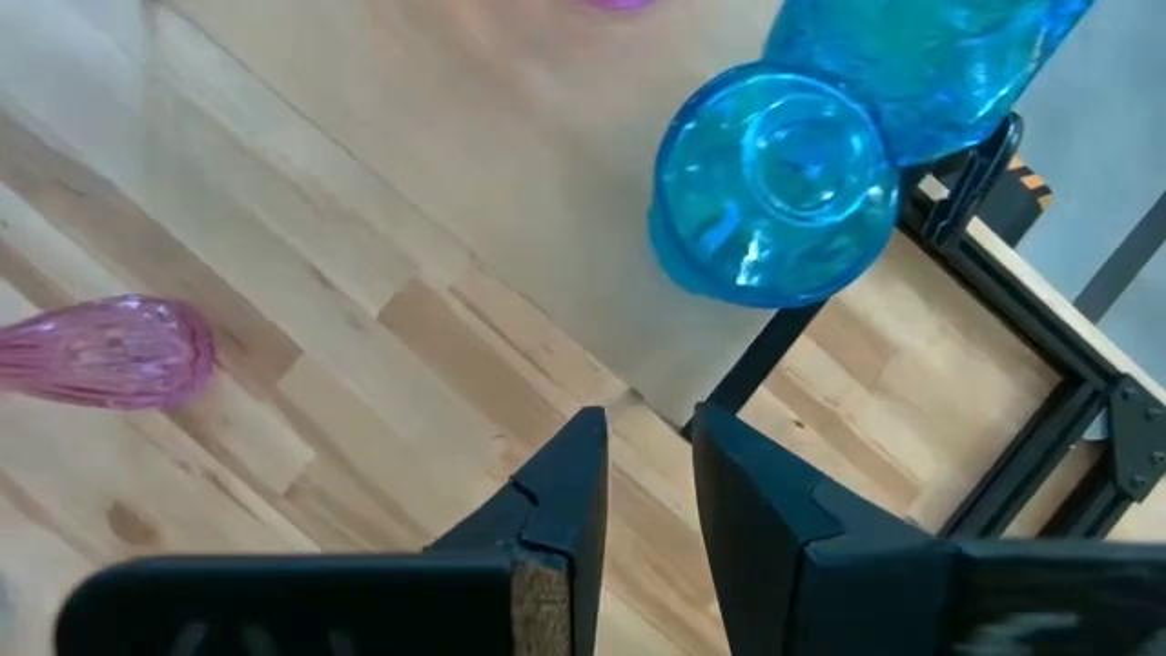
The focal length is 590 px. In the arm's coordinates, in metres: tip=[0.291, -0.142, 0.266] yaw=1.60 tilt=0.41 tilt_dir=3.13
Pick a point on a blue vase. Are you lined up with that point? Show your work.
Blue vase: pixel (775, 201)
Going straight down, the gripper lands at: (604, 377)
Error right in the image ≈ 0.036 m
Error up in the image ≈ 0.052 m
Image right, in the arm's axes = (cos(yaw), sin(yaw)) = (cos(1.60), sin(1.60)) = (-0.029, 1.000)
Image up, in the arm's axes = (-sin(yaw), cos(yaw)) = (-1.000, -0.029)
Move = error right * image right + error up * image up = 0.036 * (-0.029, 1.000) + 0.052 * (-1.000, -0.029) = (-0.053, 0.034) m
New position = tip + move = (0.291, -0.142) + (-0.053, 0.034) = (0.238, -0.108) m
Length of the move = sqrt((-0.053)^2 + 0.034^2) = 0.063 m
Lined up (within 0.02 m)? 0.063 >= 0.02, so no
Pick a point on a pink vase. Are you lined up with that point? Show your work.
Pink vase: pixel (112, 352)
Going straight down, the gripper lands at: (604, 377)
Error right in the image ≈ -0.260 m
Error up in the image ≈ 0.015 m
Image right, in the arm's axes = (cos(yaw), sin(yaw)) = (cos(1.60), sin(1.60)) = (-0.029, 1.000)
Image up, in the arm's axes = (-sin(yaw), cos(yaw)) = (-1.000, -0.029)
Move = error right * image right + error up * image up = -0.260 * (-0.029, 1.000) + 0.015 * (-1.000, -0.029) = (-0.007, -0.260) m
New position = tip + move = (0.291, -0.142) + (-0.007, -0.260) = (0.284, -0.402) m
Length of the move = sqrt((-0.007)^2 + (-0.260)^2) = 0.260 m
Lined up (within 0.02 m)? 0.260 >= 0.02, so no
